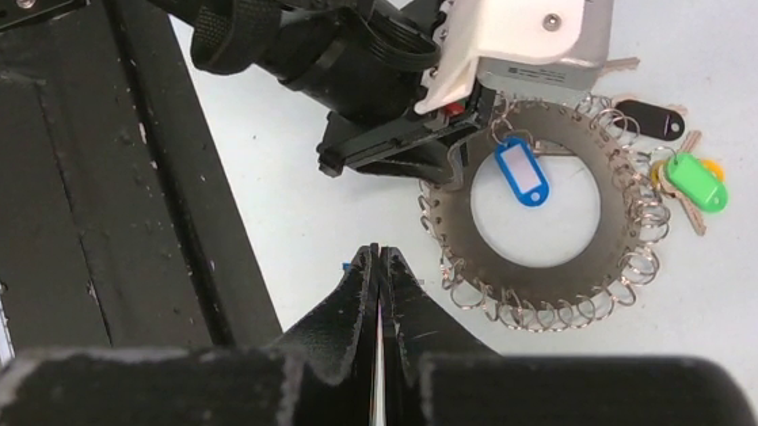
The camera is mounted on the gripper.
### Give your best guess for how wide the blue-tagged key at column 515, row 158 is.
2.3 centimeters

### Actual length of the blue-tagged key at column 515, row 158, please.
4.7 centimeters

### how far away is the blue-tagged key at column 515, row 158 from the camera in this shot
34.8 centimeters

